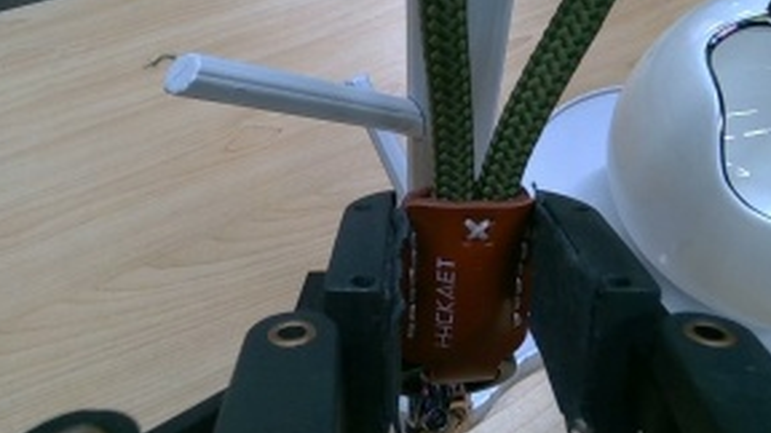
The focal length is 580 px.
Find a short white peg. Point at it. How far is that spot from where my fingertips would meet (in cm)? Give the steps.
Where the fingertips would meet: pixel (456, 247), depth ≈ 11.4 cm
Short white peg: pixel (295, 94), depth ≈ 9.2 cm
Ahead = object depth − fingertip depth = 9.2 − 11.4 = -2.2 cm
Right of the fingertips ≈ -2.7 cm
Down from the fingertips ≈ -2.6 cm
Straight-line distance = √(ahead² + right² + down²) = √((-2.2)² + (-2.7)² + (-2.6)²) = 4.3 cm
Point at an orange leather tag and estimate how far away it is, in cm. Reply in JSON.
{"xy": [464, 281], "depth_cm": 9.5}
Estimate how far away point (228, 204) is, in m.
0.28
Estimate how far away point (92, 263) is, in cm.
25.8
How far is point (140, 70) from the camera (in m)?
0.34
